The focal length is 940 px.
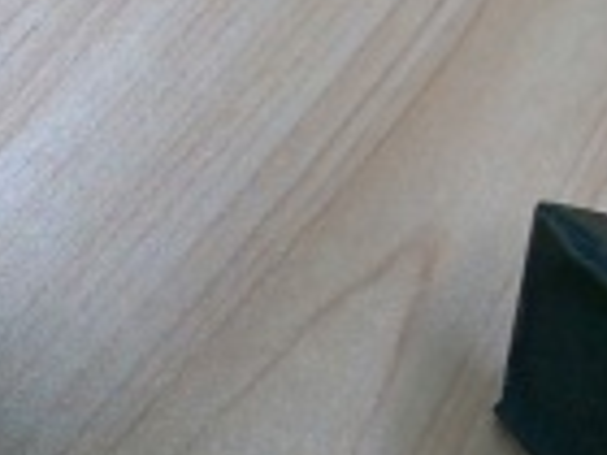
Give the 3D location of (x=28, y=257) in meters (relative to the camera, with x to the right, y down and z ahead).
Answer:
(-0.032, 0.003, 0.107)

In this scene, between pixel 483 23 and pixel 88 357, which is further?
pixel 483 23

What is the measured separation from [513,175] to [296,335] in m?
0.036

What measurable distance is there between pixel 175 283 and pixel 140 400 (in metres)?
0.015

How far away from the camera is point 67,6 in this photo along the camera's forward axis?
126 millimetres

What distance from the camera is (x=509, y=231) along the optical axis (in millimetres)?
119

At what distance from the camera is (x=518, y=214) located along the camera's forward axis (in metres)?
0.120

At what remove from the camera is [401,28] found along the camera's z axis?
0.132 meters

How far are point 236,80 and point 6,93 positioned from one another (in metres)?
0.030

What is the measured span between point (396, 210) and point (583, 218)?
0.104 ft

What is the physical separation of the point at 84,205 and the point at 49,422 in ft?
0.090

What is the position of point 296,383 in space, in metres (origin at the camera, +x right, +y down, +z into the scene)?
(-0.001, 0.017, 0.105)

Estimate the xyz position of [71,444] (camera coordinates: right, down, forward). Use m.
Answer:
(-0.025, 0.023, 0.097)

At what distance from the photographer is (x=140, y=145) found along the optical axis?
4.60 inches

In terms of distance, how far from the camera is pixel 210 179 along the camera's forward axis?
11.6cm

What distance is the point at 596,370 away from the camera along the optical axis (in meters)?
0.081

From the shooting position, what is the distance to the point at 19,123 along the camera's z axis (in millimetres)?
116

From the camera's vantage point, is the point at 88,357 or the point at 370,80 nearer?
the point at 88,357

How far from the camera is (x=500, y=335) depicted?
112 mm
